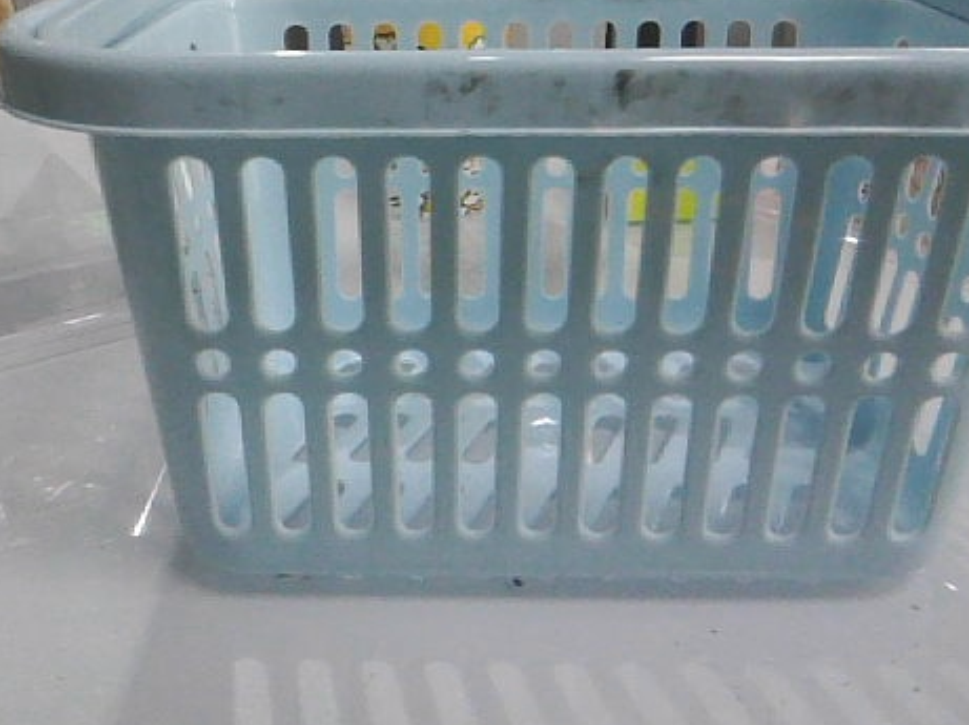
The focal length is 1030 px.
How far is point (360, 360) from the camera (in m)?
0.298
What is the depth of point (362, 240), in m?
0.280
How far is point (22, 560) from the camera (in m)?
0.358
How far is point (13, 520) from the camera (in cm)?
37.9
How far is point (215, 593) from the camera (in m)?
0.342
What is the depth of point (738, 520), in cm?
32.2
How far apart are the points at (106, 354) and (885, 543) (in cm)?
34.9
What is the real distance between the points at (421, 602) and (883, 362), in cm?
16.3
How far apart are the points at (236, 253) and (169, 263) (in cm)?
2.0
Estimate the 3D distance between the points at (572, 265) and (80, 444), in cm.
24.3
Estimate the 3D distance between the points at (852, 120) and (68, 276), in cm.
44.7
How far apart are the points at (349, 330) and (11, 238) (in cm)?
41.5
